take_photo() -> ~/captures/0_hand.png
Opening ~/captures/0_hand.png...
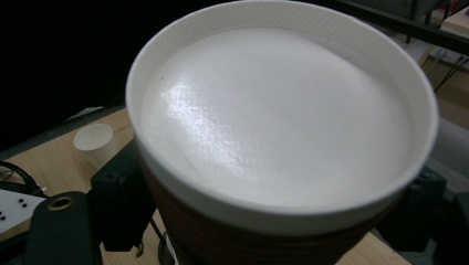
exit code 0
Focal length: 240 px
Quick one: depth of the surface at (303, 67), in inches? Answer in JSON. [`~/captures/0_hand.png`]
{"estimate_in": 3}
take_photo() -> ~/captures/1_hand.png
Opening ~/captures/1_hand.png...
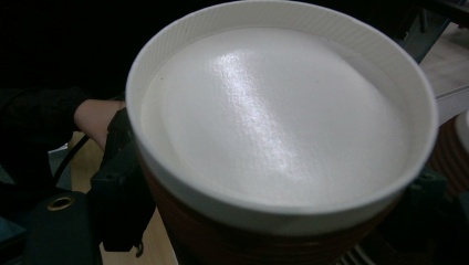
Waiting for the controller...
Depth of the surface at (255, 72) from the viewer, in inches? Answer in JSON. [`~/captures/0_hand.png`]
{"estimate_in": 3}
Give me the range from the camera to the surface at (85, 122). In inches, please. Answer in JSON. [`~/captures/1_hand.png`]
{"estimate_in": 14}
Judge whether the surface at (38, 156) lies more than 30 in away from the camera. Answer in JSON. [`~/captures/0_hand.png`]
{"estimate": false}
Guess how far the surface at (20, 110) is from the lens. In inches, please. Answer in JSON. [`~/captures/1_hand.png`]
{"estimate_in": 14}
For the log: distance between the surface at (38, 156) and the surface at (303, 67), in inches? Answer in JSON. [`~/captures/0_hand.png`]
{"estimate_in": 27}
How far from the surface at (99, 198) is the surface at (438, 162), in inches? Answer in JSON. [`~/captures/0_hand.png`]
{"estimate_in": 72}
